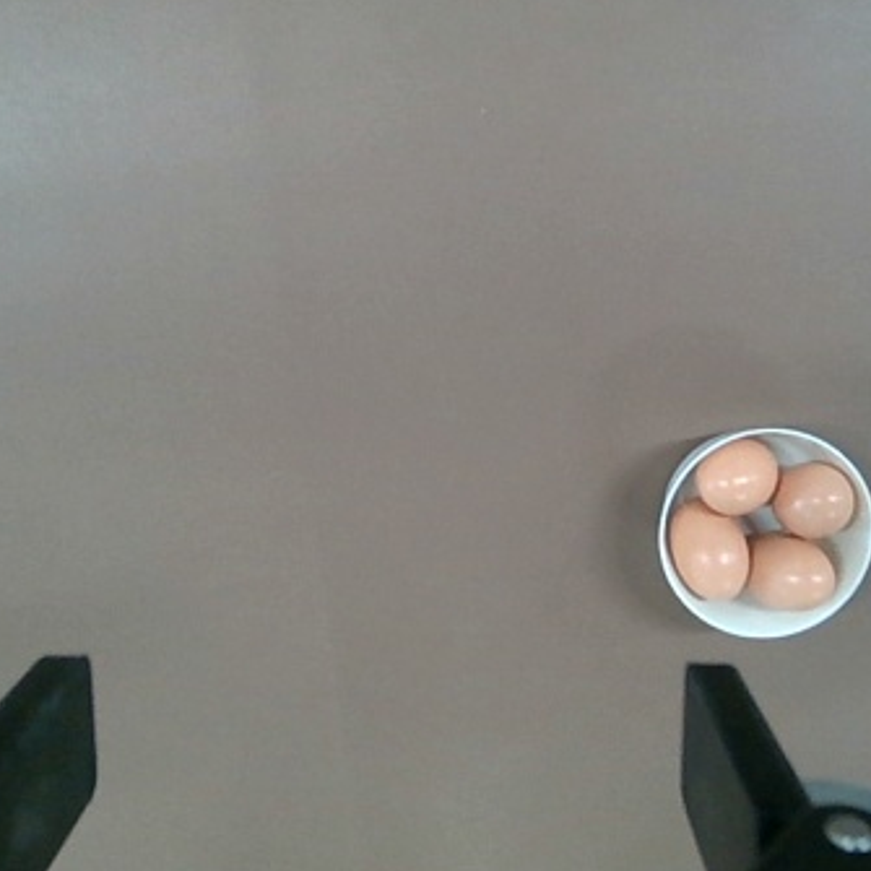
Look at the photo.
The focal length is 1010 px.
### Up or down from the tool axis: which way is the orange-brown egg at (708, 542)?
down

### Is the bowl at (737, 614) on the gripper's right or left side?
right

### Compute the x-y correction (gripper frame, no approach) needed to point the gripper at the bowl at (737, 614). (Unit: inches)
6.5 in to the right and 5.8 in down

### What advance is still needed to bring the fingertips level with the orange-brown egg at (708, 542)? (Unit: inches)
approximately 14.5 in

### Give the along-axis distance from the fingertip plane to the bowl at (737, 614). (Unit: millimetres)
approximately 371 mm

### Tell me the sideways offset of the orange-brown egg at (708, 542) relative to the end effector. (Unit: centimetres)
14.6 cm to the right

